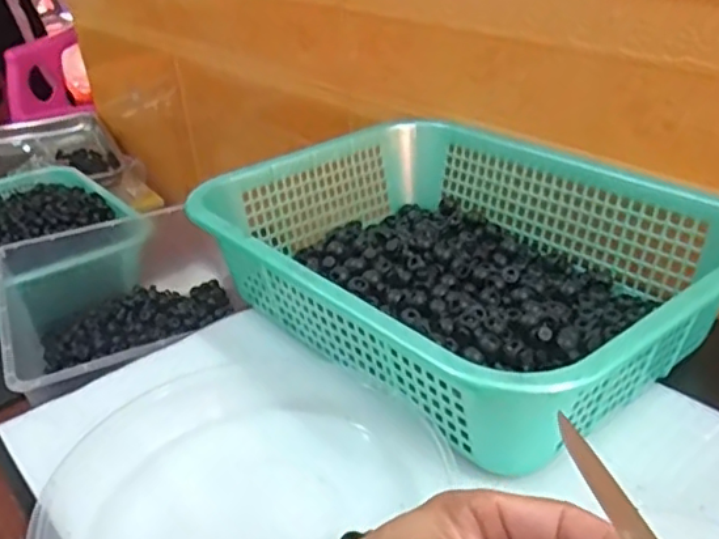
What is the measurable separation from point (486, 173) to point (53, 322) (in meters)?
0.625

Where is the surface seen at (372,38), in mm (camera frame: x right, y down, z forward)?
(15, -260, 823)

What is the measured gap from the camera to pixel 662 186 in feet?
1.902

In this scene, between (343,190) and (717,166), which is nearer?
(717,166)

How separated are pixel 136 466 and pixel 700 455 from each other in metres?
0.358

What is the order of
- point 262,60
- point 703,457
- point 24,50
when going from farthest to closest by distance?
point 24,50 → point 262,60 → point 703,457

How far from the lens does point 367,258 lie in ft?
2.043

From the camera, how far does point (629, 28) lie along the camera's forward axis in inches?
22.42

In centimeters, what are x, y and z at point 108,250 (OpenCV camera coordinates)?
(-34.6, -2.6, 99.4)

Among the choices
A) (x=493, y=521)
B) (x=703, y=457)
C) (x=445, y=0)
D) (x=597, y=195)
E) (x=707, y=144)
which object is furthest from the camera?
(x=445, y=0)

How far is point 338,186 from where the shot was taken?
2.358 feet

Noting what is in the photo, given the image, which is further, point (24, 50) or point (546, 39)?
point (24, 50)

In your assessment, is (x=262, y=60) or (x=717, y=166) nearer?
(x=717, y=166)

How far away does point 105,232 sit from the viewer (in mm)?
982

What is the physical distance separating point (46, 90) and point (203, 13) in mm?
1240

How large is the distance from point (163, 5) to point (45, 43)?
1140 millimetres

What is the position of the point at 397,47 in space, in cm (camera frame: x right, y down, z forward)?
(4.1, -24.1, 79.7)

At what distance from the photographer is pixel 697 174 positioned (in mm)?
568

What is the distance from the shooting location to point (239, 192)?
0.648 m

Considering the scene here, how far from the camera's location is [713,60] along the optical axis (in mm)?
530

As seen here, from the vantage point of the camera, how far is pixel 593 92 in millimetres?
618

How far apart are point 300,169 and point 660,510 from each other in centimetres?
41.7

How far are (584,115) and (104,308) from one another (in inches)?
25.13
